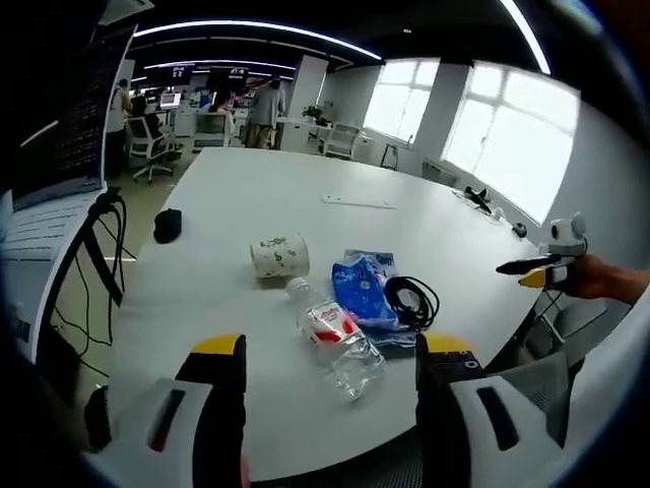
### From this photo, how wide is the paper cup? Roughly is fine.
0.08 metres

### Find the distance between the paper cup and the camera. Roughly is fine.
0.30 metres

